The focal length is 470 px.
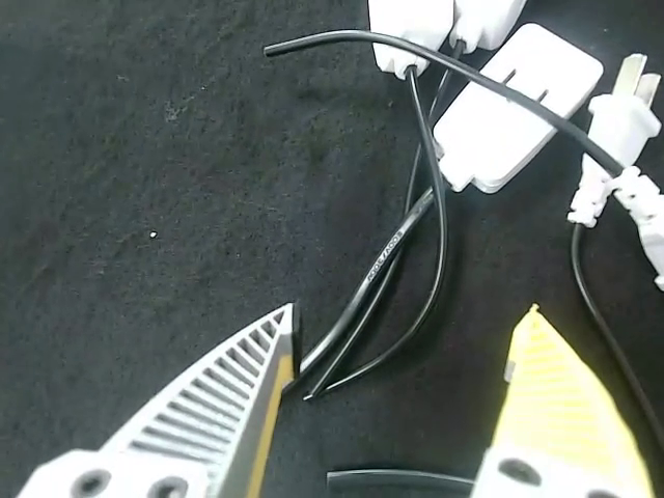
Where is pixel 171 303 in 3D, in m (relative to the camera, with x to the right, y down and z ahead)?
(-0.056, 0.022, 0.176)

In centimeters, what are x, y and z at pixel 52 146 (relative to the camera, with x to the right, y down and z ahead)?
(-11.3, -4.1, 20.0)

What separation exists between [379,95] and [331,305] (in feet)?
0.260

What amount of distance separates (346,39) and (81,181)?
119mm

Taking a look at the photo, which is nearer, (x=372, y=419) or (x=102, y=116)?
(x=372, y=419)

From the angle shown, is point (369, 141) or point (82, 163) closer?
point (369, 141)

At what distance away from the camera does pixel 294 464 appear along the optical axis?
15.6cm

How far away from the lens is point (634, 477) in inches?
2.90

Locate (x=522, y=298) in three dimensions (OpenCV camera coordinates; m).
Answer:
(0.064, 0.018, 0.152)

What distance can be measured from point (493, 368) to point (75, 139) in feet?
0.605

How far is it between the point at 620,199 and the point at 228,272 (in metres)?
0.128

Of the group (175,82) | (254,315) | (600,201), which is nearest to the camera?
(600,201)

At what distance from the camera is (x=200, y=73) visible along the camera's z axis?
19.3 centimetres

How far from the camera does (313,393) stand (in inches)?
6.17

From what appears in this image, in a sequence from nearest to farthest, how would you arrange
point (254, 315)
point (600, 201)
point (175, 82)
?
point (600, 201)
point (254, 315)
point (175, 82)

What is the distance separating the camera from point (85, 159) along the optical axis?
7.70 inches

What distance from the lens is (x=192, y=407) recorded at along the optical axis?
0.296 ft

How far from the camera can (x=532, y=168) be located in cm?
15.9

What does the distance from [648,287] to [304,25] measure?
15.2 centimetres

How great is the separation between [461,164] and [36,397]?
17.6cm

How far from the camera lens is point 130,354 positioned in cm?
17.5

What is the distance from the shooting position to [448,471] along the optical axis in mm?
147

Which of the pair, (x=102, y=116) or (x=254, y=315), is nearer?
(x=254, y=315)
